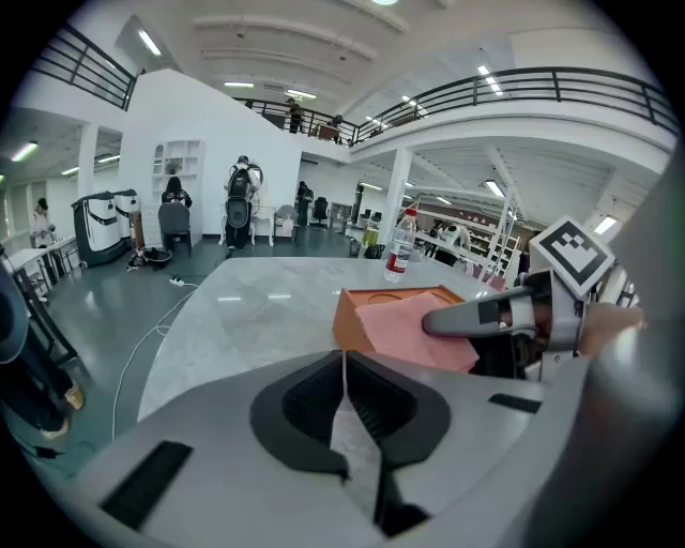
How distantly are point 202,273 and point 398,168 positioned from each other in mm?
3644

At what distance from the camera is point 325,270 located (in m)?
0.494

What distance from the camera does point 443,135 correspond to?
180.2 cm

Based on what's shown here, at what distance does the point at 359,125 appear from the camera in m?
3.837

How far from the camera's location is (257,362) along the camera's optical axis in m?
0.184

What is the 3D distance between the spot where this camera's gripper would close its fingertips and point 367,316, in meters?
0.077

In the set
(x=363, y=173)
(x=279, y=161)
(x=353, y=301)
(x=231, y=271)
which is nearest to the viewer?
(x=353, y=301)

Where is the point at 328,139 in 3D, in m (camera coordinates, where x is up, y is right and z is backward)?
(3.835, -0.401, -3.866)

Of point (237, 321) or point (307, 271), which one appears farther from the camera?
point (307, 271)

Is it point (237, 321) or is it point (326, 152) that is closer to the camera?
point (237, 321)

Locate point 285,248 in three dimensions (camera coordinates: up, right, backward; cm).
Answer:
(44.1, -104.1, -285.6)

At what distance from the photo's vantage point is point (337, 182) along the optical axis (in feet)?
15.973

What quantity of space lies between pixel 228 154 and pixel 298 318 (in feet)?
11.245

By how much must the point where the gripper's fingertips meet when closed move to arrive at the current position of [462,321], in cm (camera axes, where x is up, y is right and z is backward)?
(0.9, 10.3, -1.5)

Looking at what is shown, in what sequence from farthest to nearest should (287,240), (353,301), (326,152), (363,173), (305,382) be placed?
(363,173) → (326,152) → (287,240) → (353,301) → (305,382)

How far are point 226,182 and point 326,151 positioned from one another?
285.9 cm

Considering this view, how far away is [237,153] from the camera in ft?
7.144

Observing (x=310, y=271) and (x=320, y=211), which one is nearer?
(x=310, y=271)

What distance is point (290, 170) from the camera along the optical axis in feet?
9.044

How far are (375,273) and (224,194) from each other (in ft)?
10.616

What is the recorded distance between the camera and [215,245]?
2.372 m

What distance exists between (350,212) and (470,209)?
14.052 ft

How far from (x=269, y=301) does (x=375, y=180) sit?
5943 millimetres

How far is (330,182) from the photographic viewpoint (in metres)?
4.775

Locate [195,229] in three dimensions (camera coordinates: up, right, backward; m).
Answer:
(0.765, -2.584, -2.222)

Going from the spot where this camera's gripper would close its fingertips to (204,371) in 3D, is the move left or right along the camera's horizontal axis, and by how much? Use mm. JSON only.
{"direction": "left", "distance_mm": 179}

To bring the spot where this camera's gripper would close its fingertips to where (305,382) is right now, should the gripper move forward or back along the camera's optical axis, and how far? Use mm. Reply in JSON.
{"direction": "back", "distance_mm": 41}
